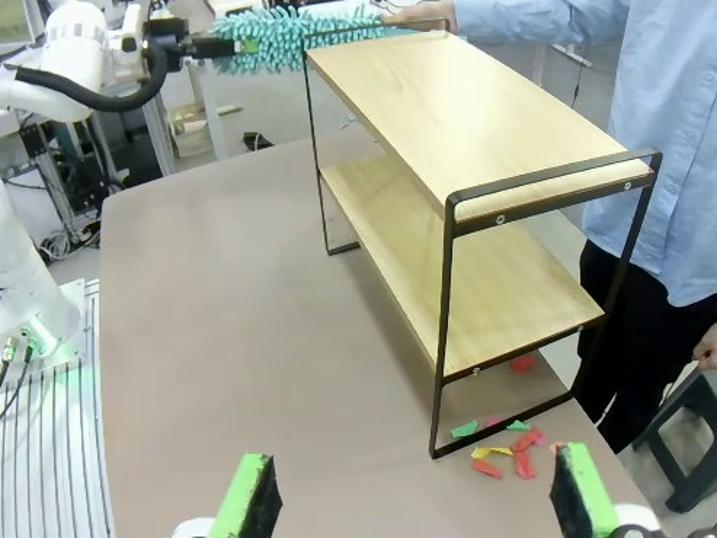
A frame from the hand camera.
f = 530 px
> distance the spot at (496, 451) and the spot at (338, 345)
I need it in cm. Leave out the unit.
26.4
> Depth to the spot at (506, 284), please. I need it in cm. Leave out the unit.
52.9
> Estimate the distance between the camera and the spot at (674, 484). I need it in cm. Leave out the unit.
116.9
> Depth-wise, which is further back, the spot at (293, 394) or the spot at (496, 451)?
spot at (293, 394)
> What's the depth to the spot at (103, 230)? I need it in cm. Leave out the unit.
106.4
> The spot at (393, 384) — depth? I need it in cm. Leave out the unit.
65.6
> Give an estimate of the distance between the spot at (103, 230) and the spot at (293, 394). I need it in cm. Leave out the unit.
65.9
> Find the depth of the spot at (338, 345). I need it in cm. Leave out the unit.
72.2
